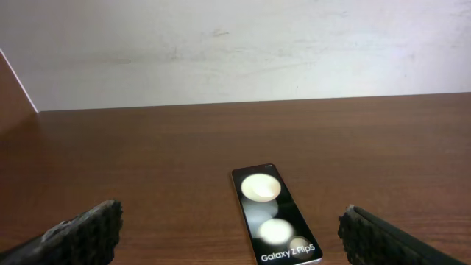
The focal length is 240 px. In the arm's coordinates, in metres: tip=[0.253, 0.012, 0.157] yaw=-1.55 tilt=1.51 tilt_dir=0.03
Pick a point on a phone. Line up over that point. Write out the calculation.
Phone: at (285, 246)
Where the gripper would land: below the image
Error right in the image: about 0.042 m
Error up in the image: about 0.099 m
Image right, in the arm's axes = (cos(yaw), sin(yaw)) = (cos(-1.55), sin(-1.55)) = (0.021, -1.000)
Image up, in the arm's axes = (-sin(yaw), cos(yaw)) = (1.000, 0.021)
Move = error right * image right + error up * image up = 0.042 * (0.021, -1.000) + 0.099 * (1.000, 0.021) = (0.100, -0.040) m
Goal = tip + move = (0.253, 0.012) + (0.100, -0.040) = (0.353, -0.028) m
Distance to move = sqrt(0.100^2 + (-0.040)^2) = 0.108 m
Lined up to begin with (within 0.02 m)? 0.108 >= 0.02, so no
